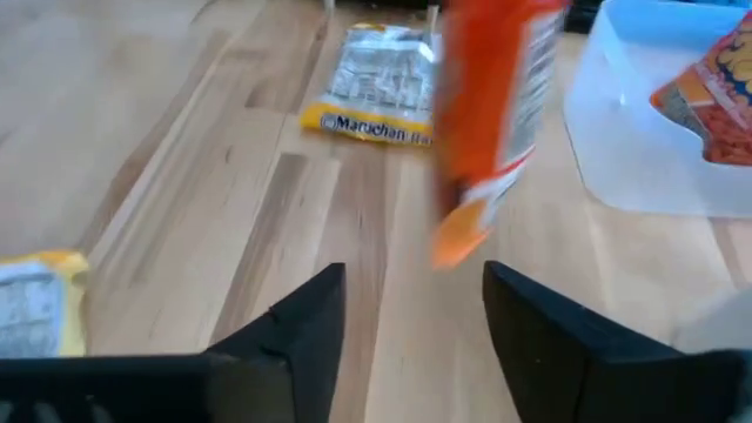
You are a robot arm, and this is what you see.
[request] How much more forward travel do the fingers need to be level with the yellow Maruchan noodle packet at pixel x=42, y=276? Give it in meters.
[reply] Approximately 0.072 m.
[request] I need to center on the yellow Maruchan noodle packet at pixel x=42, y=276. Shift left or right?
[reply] left
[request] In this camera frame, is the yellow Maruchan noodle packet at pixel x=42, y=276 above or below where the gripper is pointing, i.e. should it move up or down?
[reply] The gripper should go down.
